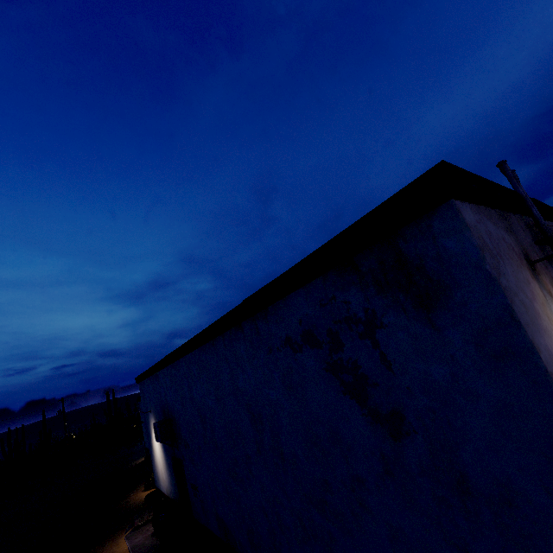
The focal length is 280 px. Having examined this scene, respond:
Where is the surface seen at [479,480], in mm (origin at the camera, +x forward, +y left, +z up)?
(2051, -1503, -1516)

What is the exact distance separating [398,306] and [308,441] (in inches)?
88.4

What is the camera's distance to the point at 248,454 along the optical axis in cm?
479

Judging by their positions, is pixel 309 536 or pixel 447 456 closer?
pixel 447 456

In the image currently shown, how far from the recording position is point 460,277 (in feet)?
6.68

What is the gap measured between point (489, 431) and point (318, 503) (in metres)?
2.50

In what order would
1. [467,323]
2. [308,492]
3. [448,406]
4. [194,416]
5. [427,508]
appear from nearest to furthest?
[467,323] < [448,406] < [427,508] < [308,492] < [194,416]

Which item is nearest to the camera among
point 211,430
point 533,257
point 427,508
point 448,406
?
point 448,406

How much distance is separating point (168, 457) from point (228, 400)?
19.0ft

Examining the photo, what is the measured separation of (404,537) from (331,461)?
2.96 feet

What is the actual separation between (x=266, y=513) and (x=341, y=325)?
12.3 feet

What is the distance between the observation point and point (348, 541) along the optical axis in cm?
312

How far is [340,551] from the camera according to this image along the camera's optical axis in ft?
10.6

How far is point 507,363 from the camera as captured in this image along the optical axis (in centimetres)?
186

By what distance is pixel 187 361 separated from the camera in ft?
22.6

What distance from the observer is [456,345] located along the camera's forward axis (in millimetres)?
2096

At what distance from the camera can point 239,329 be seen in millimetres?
4680

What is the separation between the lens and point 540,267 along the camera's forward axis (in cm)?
277

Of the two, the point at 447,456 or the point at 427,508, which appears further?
the point at 427,508

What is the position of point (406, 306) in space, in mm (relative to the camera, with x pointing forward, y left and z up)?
(2377, -1118, -256)

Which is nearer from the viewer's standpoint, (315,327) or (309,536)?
(315,327)

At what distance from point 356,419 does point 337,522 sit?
1426mm

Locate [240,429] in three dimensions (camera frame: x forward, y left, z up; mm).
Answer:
(4945, 641, -2743)
